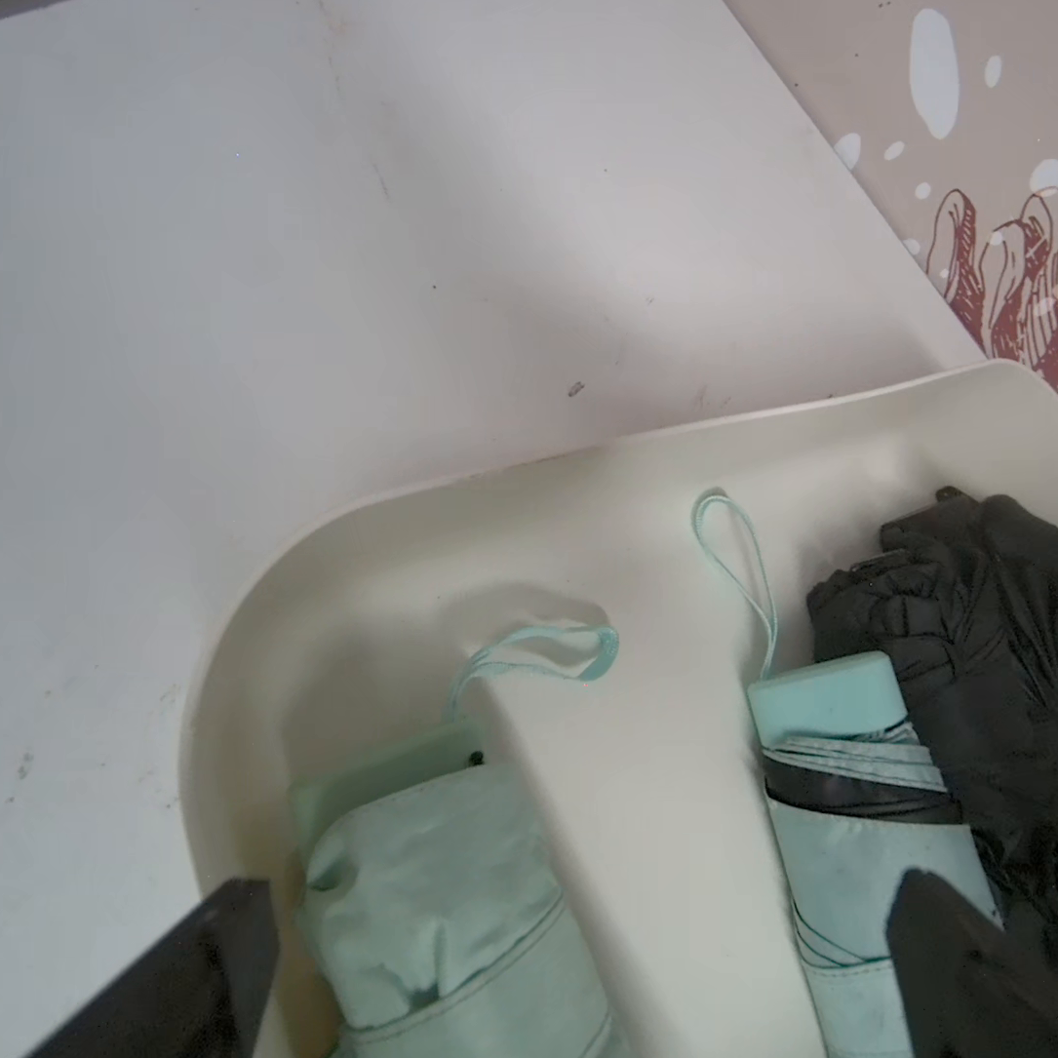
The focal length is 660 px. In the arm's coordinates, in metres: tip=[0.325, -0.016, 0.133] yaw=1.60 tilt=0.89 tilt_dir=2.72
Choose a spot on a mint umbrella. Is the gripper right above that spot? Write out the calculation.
Mint umbrella: pixel (449, 933)
Spot straight below the gripper: (441, 846)
Error right in the image ~ 0.002 m
Error up in the image ~ -0.016 m
Image right, in the arm's axes = (cos(yaw), sin(yaw)) = (cos(1.60), sin(1.60)) = (-0.029, 1.000)
Image up, in the arm's axes = (-sin(yaw), cos(yaw)) = (-1.000, -0.029)
Move = error right * image right + error up * image up = 0.002 * (-0.029, 1.000) + (-0.016) * (-1.000, -0.029) = (0.016, 0.002) m
New position = tip + move = (0.325, -0.016) + (0.016, 0.002) = (0.341, -0.014) m
Length of the move = sqrt(0.016**2 + 0.002**2) = 0.016 m
Lined up (within 0.02 m)? 0.016 < 0.02, so yes
